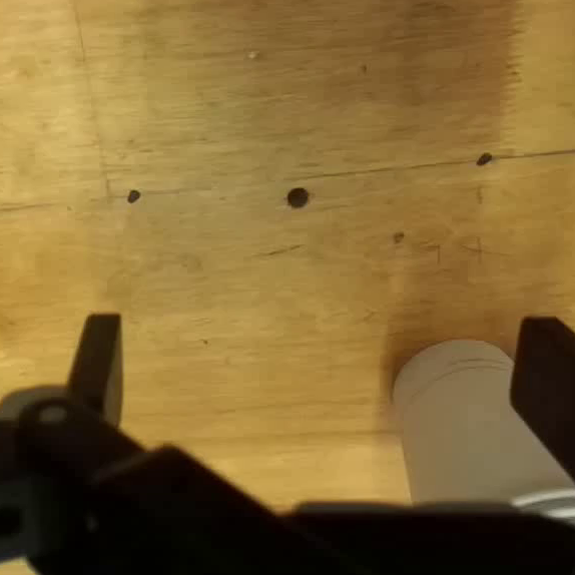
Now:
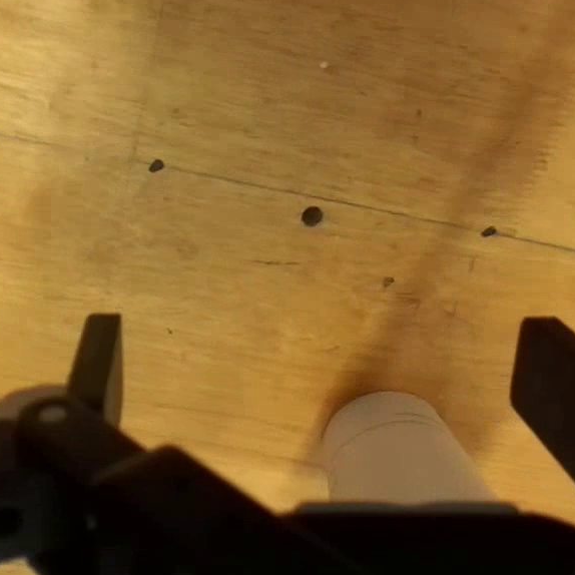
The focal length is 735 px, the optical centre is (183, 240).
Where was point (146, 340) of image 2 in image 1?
[187, 355]
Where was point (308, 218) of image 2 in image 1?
[294, 201]
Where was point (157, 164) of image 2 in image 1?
[134, 194]
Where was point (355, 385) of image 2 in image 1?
[406, 344]
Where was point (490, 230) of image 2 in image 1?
[485, 157]
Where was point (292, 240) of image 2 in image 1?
[287, 226]
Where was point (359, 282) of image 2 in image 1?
[369, 246]
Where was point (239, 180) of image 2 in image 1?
[215, 185]
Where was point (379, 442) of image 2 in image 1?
[437, 397]
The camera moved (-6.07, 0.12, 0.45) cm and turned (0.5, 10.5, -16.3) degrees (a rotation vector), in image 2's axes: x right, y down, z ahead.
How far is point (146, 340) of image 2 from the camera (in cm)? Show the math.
Same point in image 1: (187, 355)
Lens distortion: small
Without the rotation = (187, 355) rotated by (-0.5, -10.5, 16.3) degrees = (18, 341)
Disparity in x = 18 - 146 = -128 px
Pixels from centre = 18 - 183 = -165 px
Depth = (focal length × move right - pixels from centre × move ahead) / disparity = (735 × (-6.07) - (-165) × 0.45) / (-128) = (-4461.45 - (-74.25)) / (-128) = -4387.2 / (-128) = 34.3 cm
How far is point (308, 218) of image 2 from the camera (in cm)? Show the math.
Same point in image 1: (294, 201)
Lens distortion: small
Without the rotation = (294, 201) rotated by (-0.5, -10.5, 16.3) degrees = (166, 221)
Disparity in x = 166 - 308 = -142 px
Pixels from centre = 166 - 183 = -17 px
Depth = (focal length × move right - pixels from centre × move ahead) / disparity = (735 × (-6.07) - (-17) × 0.45) / (-142) = (-4461.45 - (-7.65)) / (-142) = -4453.8 / (-142) = 31.4 cm
